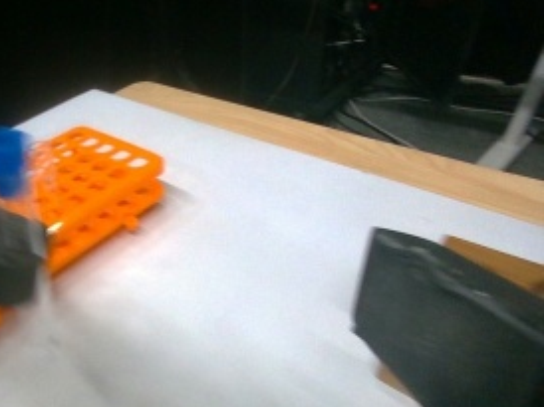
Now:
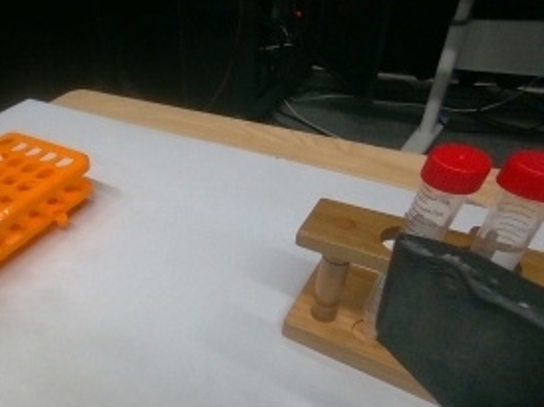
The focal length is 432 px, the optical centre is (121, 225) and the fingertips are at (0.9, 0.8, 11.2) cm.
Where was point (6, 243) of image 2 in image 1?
[75, 244]
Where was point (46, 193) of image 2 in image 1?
[117, 194]
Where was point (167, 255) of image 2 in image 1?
[243, 271]
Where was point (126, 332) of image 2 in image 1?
[199, 353]
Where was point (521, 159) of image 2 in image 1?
out of view
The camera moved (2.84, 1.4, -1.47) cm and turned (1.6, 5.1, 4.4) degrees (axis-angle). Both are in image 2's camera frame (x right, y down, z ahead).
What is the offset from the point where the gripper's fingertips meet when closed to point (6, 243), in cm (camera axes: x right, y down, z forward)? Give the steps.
In image 1: (75, 244)
Lens distortion: small
Without the rotation = (75, 244) rotated by (-1.6, -5.1, -4.4) degrees = (38, 261)
Parallax in x = 38 − 6 = 32 px
Pixels from centre = 38 − 121 = -83 px
Depth = (focal length × move right − pixels from centre × move ahead) ÷ parallax = (432 × 2.84 − (-83) × (-1.47)) ÷ 32 = (1226.88 − 122.01) ÷ 32 = 1104.87 ÷ 32 = 34.5 cm
Right of the camera = (x − centre x) × depth ÷ focal length = (6 − 121) × 34.5 ÷ 432 = -9.2 cm
Down from the camera = (y − centre y) × depth ÷ focal length = (243 − 225) × 34.5 ÷ 432 = 1.4 cm
Offset = (right, down, depth) − fingertips = (-9.2, 1.4, 34.5) − (0.9, 0.8, 11.2) = (-10.1, 0.6, 23.3) cm
If I closed now, would that point be between the fingertips? no
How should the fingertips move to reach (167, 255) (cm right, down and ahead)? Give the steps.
In image 1: (243, 271)
Lens distortion: small
Without the rotation = (243, 271) rotated by (-1.6, -5.1, -4.4) degrees = (206, 274)
Parallax in x = 206 − 167 = 39 px
Pixels from centre = 206 − 121 = 85 px
Depth = (focal length × move right − pixels from centre × move ahead) ÷ parallax = (432 × 2.84 − 85 × (-1.47)) ÷ 39 = (1226.88 − (-124.95)) ÷ 39 = 1351.83 ÷ 39 = 34.7 cm
Right of the camera = (x − centre x) × depth ÷ focal length = (167 − 121) × 34.7 ÷ 432 = 3.7 cm
Down from the camera = (y − centre y) × depth ÷ focal length = (255 − 225) × 34.7 ÷ 432 = 2.4 cm
Offset = (right, down, depth) − fingertips = (3.7, 2.4, 34.7) − (0.9, 0.8, 11.2) = (2.8, 1.6, 23.5) cm
If I closed now, would that point be between the fingertips? no
